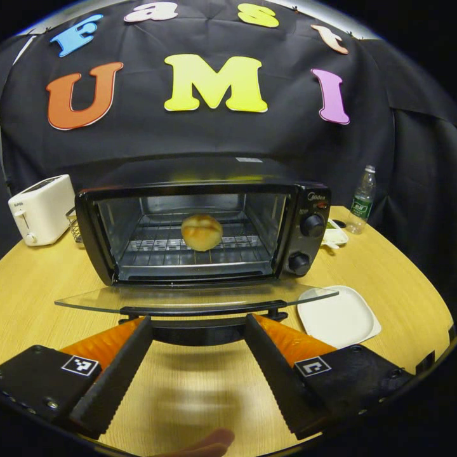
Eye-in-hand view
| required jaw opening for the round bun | 6.0 cm. |
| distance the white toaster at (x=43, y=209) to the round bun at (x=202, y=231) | 38.9 cm. |
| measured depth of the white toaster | 37.0 cm. |
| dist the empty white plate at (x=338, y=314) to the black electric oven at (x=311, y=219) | 17.8 cm. |
